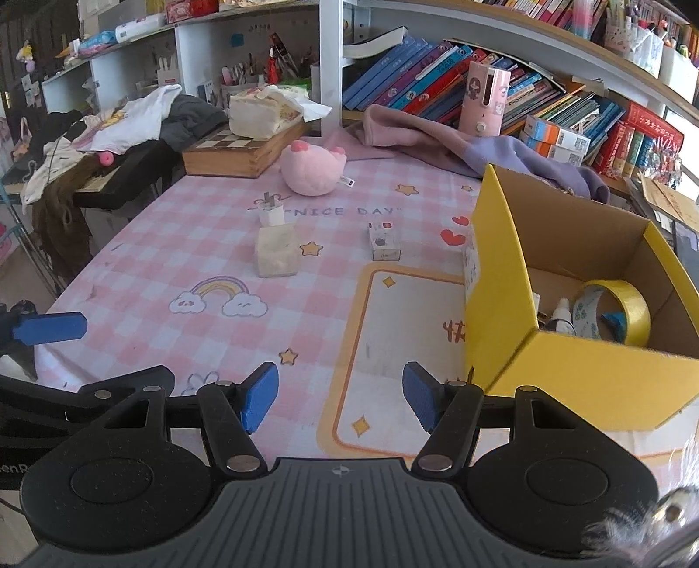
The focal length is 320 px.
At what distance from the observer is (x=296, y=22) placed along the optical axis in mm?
681

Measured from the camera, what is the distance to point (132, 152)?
545mm

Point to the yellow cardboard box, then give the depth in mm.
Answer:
(581, 380), 160 mm

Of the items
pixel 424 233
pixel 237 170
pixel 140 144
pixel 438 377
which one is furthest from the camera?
pixel 140 144

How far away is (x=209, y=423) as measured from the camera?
7.0 centimetres

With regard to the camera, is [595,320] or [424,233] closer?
[595,320]

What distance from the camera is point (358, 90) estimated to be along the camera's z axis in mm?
620

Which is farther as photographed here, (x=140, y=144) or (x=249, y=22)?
(x=249, y=22)

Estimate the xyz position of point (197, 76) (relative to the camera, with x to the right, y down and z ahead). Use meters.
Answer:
(-0.384, -0.586, 0.691)

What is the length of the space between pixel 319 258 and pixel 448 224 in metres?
0.18

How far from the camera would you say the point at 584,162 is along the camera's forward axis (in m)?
0.56

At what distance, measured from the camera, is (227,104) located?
0.76m

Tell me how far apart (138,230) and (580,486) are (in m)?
0.51

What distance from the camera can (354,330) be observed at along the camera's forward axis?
0.954 feet

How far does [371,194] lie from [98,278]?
395 mm

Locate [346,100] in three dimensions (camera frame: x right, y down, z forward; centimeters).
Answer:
(1.9, -42.5, 64.2)

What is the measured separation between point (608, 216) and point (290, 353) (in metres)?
0.38

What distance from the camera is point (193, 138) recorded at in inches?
24.10
